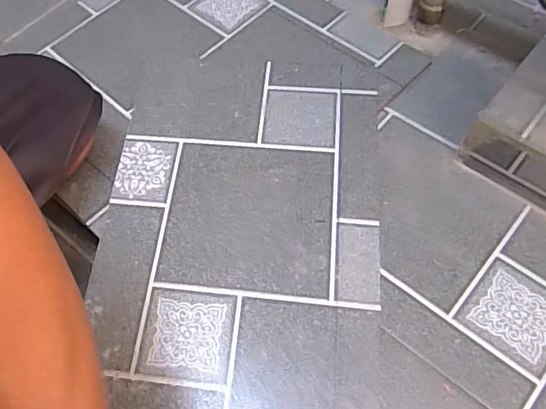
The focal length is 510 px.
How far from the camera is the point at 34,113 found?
1.671 ft

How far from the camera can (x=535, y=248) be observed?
0.61m

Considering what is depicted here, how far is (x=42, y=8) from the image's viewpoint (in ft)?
2.67

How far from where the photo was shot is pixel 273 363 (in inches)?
20.73

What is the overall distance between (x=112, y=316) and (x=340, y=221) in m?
0.28

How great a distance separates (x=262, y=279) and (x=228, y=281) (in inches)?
1.51

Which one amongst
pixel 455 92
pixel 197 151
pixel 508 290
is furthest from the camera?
pixel 455 92

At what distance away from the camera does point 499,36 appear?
0.78m

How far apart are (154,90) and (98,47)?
136 mm

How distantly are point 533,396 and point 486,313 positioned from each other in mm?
87

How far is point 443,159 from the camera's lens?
67.2cm

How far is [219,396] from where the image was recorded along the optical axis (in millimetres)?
507

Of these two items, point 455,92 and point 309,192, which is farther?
point 455,92

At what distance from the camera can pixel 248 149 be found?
25.78 inches

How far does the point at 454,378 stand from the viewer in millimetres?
538

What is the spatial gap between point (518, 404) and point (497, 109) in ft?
1.01

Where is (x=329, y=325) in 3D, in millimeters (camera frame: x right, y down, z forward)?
(57, 127, 546)

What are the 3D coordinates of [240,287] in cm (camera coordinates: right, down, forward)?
(-3.8, 9.1, 56.4)

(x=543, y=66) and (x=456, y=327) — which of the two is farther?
(x=543, y=66)

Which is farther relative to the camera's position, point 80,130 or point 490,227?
point 490,227

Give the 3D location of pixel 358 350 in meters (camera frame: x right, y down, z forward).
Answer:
(0.084, 0.149, 0.535)

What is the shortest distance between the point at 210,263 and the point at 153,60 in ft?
1.11

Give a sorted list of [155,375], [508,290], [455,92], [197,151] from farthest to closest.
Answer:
[455,92] > [197,151] > [508,290] > [155,375]
